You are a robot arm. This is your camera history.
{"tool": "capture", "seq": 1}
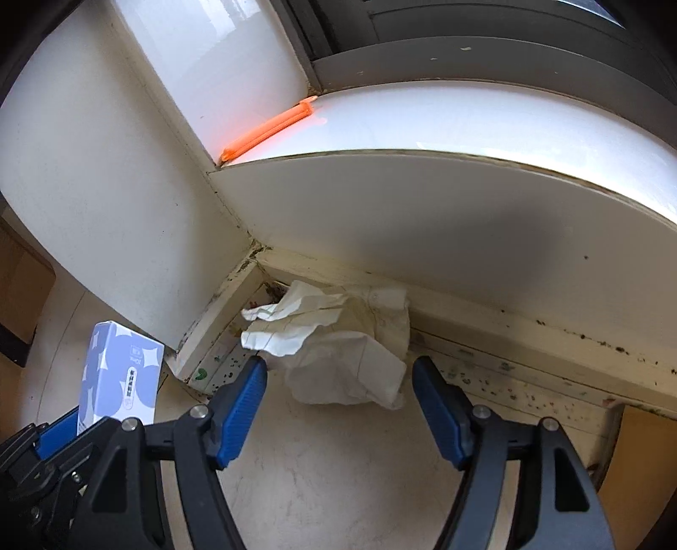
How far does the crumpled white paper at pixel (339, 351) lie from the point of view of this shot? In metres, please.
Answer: The depth at the crumpled white paper at pixel (339, 351) is 0.112 m.
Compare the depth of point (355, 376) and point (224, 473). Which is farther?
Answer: Comparing point (224, 473) and point (355, 376), the more distant object is point (224, 473).
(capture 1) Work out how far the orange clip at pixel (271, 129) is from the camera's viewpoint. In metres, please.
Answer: The camera's distance to the orange clip at pixel (271, 129) comes out to 0.134 m.
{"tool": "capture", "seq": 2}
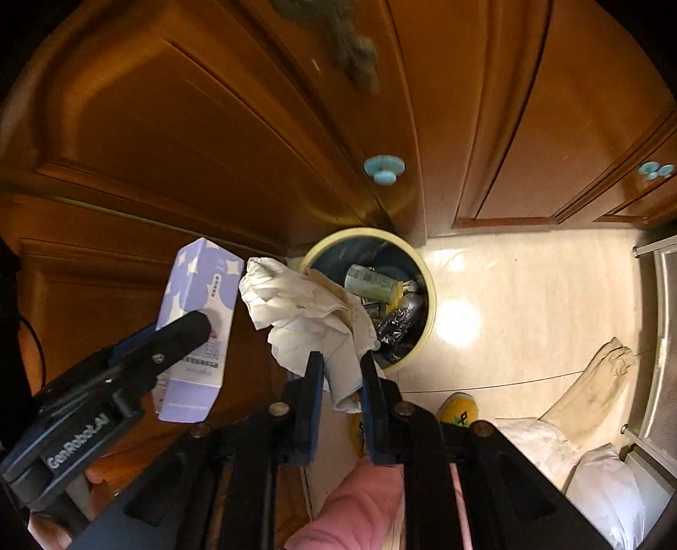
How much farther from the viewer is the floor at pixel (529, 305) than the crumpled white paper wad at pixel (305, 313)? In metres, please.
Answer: Depth-wise, the floor at pixel (529, 305) exceeds the crumpled white paper wad at pixel (305, 313) by 0.388 m.
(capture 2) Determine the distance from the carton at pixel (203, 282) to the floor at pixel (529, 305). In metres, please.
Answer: The actual distance between the carton at pixel (203, 282) and the floor at pixel (529, 305) is close to 0.657 m.
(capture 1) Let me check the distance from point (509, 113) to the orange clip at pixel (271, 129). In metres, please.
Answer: The direct distance between point (509, 113) and the orange clip at pixel (271, 129) works out to 0.132 m.
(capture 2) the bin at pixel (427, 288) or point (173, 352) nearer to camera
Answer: Looking at the bin at pixel (427, 288) and point (173, 352), the camera sits closer to point (173, 352).
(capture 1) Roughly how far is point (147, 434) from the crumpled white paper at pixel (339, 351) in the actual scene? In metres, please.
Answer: Taking depth into account, point (147, 434) and the crumpled white paper at pixel (339, 351) are 0.087 m apart.
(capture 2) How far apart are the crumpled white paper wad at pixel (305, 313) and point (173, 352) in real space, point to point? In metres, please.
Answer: Point (173, 352) lies at a distance from the crumpled white paper wad at pixel (305, 313) of about 0.070 m.
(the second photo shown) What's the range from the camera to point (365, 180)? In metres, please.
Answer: The camera sees point (365, 180) at a depth of 0.250 m.
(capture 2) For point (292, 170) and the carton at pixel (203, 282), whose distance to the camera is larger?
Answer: Comparing how far point (292, 170) and the carton at pixel (203, 282) are from the camera, the farther is point (292, 170).
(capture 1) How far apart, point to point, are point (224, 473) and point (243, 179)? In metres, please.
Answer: The 3D distance between point (224, 473) and point (243, 179) comes to 0.197 m.
